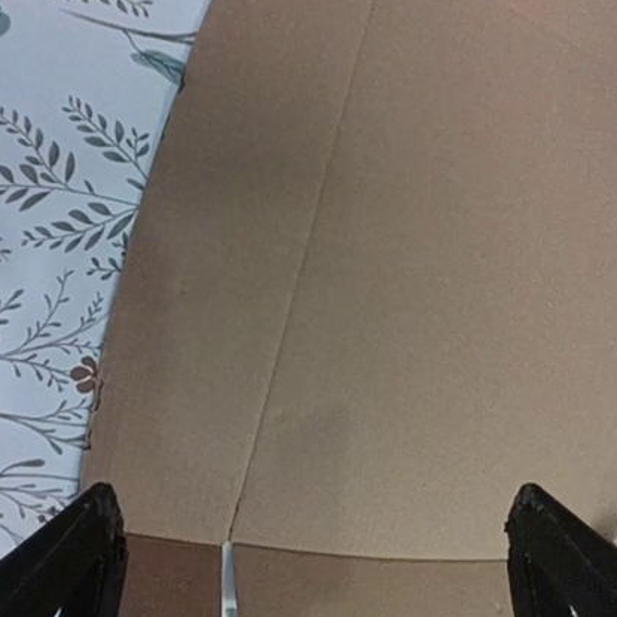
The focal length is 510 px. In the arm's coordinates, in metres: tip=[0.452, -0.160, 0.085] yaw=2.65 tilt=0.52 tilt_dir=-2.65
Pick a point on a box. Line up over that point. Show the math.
Box: pixel (445, 269)
Spot straight below the gripper: (242, 402)
Gap right in the image ≈ 0.083 m
Gap up in the image ≈ 0.047 m
Image right, in the arm's axes = (cos(yaw), sin(yaw)) = (cos(2.65), sin(2.65)) = (-0.882, 0.472)
Image up, in the arm's axes = (-sin(yaw), cos(yaw)) = (-0.472, -0.882)
Move = gap right × image right + gap up × image up = 0.083 × (-0.882, 0.472) + 0.047 × (-0.472, -0.882) = (-0.095, -0.002) m
New position = tip + move = (0.452, -0.160) + (-0.095, -0.002) = (0.357, -0.162) m
Distance to move = √((-0.095)² + (-0.002)²) = 0.095 m
Already lined up (within 0.02 m)? 0.095 ≥ 0.02, so no
